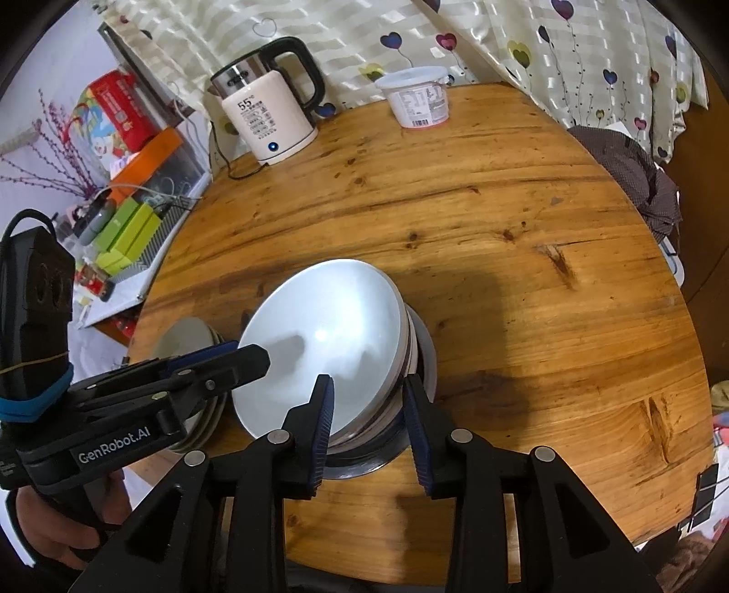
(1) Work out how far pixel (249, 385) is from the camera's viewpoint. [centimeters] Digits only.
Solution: 16.2
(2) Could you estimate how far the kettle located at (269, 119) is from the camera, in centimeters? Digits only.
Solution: 41.1
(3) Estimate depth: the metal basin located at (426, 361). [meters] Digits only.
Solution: 0.153
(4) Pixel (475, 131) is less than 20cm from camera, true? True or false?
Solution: False.
